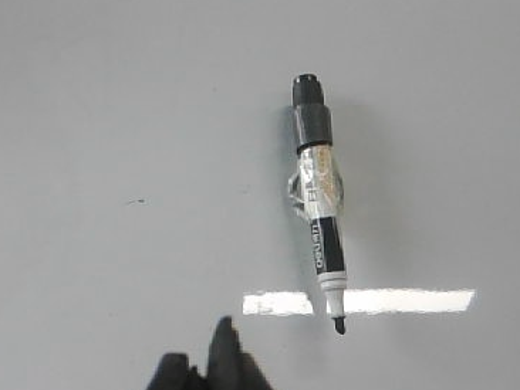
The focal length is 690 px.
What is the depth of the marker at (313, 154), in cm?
36.6
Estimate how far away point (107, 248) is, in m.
0.37
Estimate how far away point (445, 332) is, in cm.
36.8
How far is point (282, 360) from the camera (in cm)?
36.5
